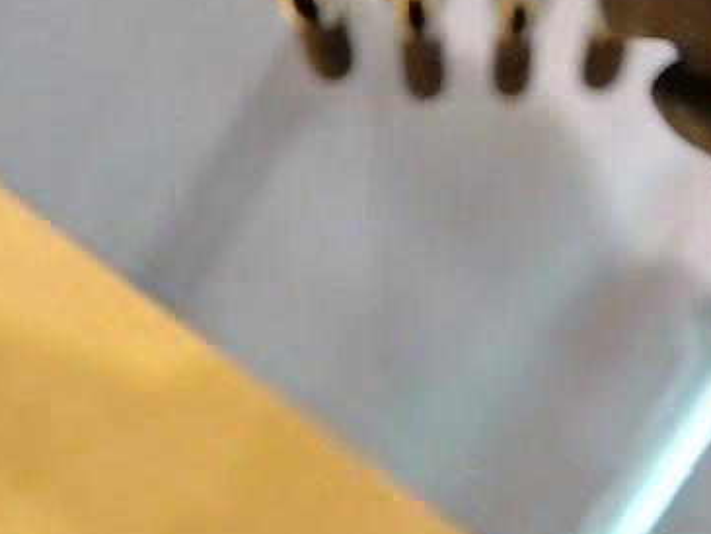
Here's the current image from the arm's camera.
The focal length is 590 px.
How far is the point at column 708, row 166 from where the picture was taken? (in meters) 0.588 meters.
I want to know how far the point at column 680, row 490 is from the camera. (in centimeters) 62.3 centimeters.
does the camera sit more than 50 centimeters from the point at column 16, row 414 No.
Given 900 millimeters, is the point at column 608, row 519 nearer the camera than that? Yes.
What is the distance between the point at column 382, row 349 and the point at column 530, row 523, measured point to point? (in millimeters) 251 millimeters.
